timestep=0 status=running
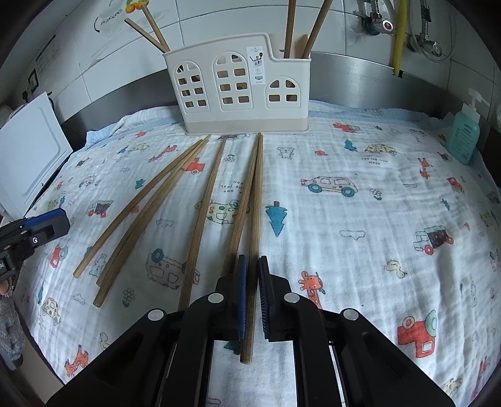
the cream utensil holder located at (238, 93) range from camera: 21.3 cm
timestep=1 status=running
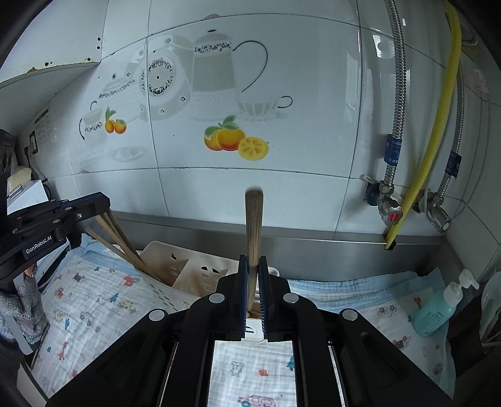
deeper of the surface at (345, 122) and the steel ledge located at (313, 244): The steel ledge located at (313, 244)
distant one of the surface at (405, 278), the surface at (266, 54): The surface at (405, 278)
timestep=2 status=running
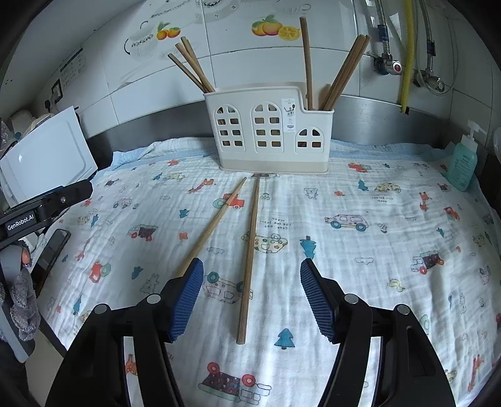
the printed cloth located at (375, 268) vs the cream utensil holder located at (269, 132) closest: The printed cloth
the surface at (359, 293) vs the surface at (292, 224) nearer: The surface at (359, 293)
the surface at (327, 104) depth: 21.9 cm
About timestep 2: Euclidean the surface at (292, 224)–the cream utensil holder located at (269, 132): 14.2 cm
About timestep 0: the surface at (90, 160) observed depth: 31.0 cm
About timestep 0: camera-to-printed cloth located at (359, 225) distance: 14.1 cm
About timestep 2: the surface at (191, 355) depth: 12.7 cm
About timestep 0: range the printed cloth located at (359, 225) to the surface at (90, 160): 49.8 cm
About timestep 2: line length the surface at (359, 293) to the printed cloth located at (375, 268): 3.6 cm
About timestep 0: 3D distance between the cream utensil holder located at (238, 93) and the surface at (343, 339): 26.0 cm
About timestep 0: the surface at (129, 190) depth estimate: 20.8 cm
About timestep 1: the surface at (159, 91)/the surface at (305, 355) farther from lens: The surface at (159, 91)
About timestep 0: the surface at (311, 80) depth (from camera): 29.8 cm
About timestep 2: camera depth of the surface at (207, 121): 40.5 cm
